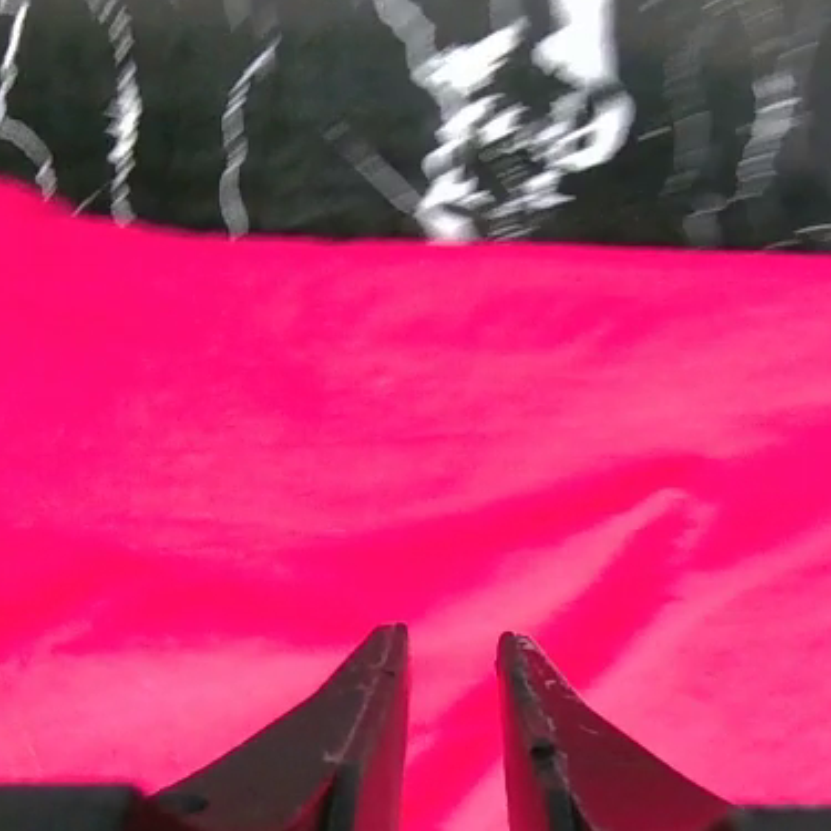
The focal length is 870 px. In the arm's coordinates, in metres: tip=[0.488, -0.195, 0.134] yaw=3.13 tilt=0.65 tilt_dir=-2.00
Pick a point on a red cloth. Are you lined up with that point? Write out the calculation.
Red cloth: pixel (827, 517)
Where the gripper would land, going straight down: (345, 500)
Offset right in the image: about 0.168 m
Offset up in the image: about -0.015 m
Image right, in the arm's axes = (cos(yaw), sin(yaw)) = (cos(3.13), sin(3.13)) = (-1.000, 0.012)
Image up, in the arm's axes = (-sin(yaw), cos(yaw)) = (-0.012, -1.000)
Move = offset right * image right + offset up * image up = 0.168 * (-1.000, 0.012) + (-0.015) * (-0.012, -1.000) = (-0.168, 0.017) m
Target = tip + move = (0.488, -0.195) + (-0.168, 0.017) = (0.320, -0.178) m
Length of the move = sqrt((-0.168)^2 + 0.017^2) = 0.169 m
Lined up (within 0.02 m)? 0.169 >= 0.02, so no
